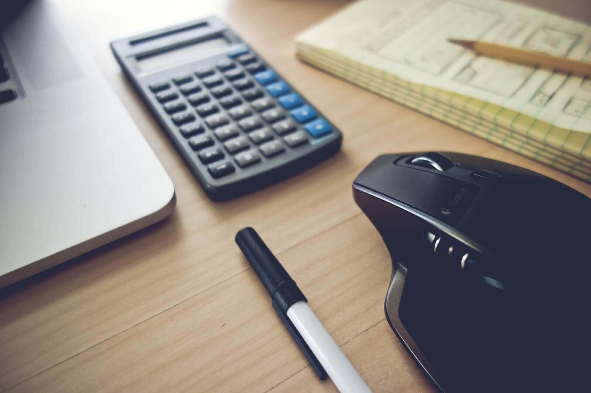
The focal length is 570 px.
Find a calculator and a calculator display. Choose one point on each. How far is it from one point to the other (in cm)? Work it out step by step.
Calculator: pixel (226, 106), depth ≈ 29.9 cm
Calculator display: pixel (180, 53), depth ≈ 33.9 cm
Difference in the image plane ≈ 4.9 cm
Depth difference = 33.9 - 29.9 = 4.0 cm
Distance = √(difference in the image plane² + depth difference²) = √(4.9² + 4.0²) = 6.3 cm
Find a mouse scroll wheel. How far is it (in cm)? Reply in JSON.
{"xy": [433, 161], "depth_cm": 24.4}
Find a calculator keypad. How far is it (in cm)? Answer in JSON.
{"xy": [237, 114], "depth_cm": 29.4}
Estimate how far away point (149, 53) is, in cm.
33.6
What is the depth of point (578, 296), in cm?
20.0
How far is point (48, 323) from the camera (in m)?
0.232
